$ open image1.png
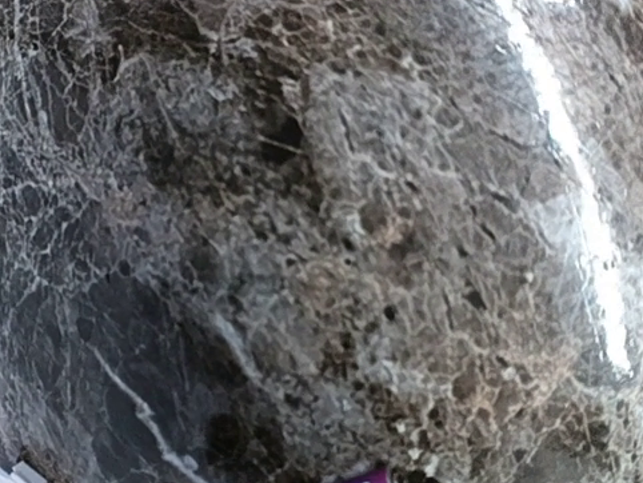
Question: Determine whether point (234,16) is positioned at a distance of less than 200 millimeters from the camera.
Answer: Yes

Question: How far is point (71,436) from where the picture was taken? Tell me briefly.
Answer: Looking through the camera, point (71,436) is about 106 millimeters away.

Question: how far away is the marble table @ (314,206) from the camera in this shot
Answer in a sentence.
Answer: The distance from the camera to the marble table @ (314,206) is 90 millimeters.

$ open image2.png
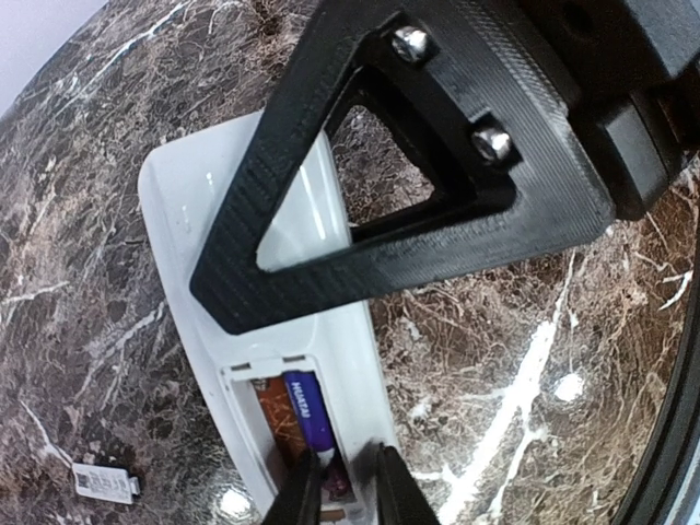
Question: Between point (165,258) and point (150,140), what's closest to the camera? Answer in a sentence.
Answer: Comparing how far point (165,258) and point (150,140) are from the camera, the nearer is point (165,258).

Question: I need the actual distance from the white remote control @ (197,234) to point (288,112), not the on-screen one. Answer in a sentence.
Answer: The direct distance between the white remote control @ (197,234) and point (288,112) works out to 34 millimeters.

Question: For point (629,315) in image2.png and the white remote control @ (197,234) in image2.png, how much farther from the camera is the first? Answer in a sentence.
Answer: Seen from the camera, point (629,315) in image2.png lies further off than the white remote control @ (197,234) in image2.png by about 128 millimeters.

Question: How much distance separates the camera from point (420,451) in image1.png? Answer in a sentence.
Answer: Along the camera's viewing axis, point (420,451) in image1.png is 93 millimeters out.

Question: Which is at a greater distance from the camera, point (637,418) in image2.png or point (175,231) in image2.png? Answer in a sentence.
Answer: Of point (637,418) in image2.png and point (175,231) in image2.png, the one farther from the camera is point (637,418) in image2.png.

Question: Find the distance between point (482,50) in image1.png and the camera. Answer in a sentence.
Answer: The distance from the camera to point (482,50) in image1.png is 81 millimeters.

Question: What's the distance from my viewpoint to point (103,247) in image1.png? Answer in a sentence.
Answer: The distance from the camera to point (103,247) in image1.png is 98 millimeters.

